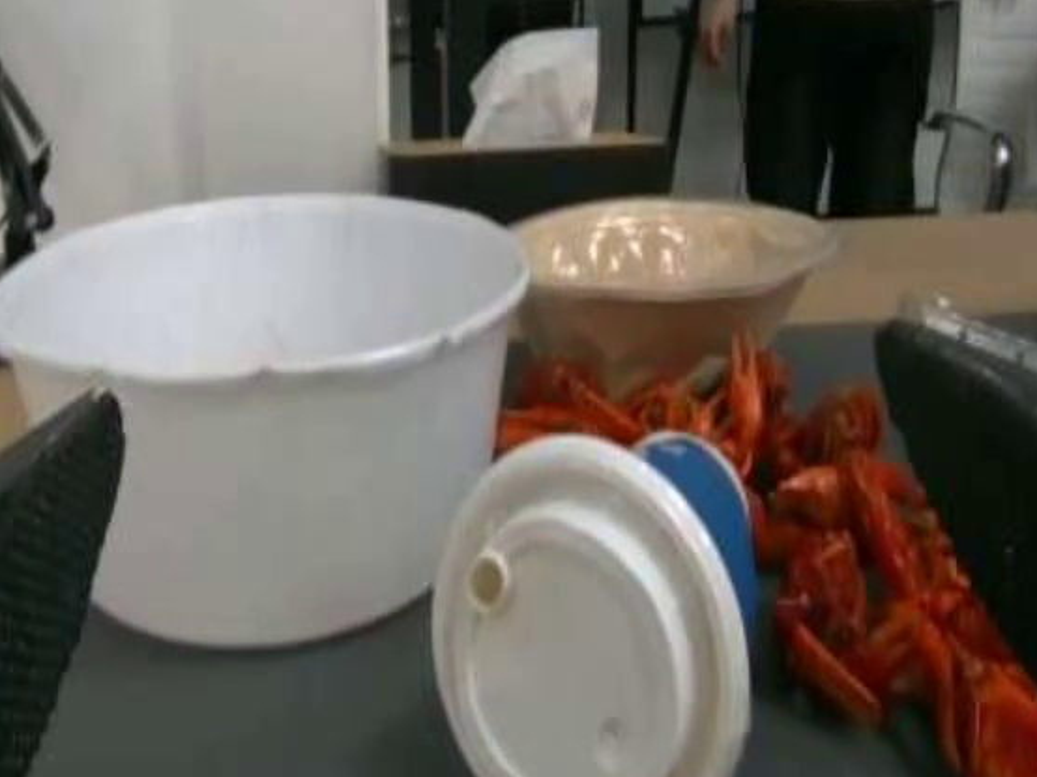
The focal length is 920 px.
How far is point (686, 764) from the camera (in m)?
0.224
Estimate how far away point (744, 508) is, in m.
0.310
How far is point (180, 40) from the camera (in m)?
0.784
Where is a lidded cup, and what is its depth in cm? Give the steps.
Pixel: (607, 645)
Edges: (431, 650), (749, 650)
Apparent span = 749 - 431 = 318 px
Physical span ≈ 8.5 cm
Distance from the camera = focal length · physical span / apparent span = 920 · 8.5 / 318 = 24.6 cm
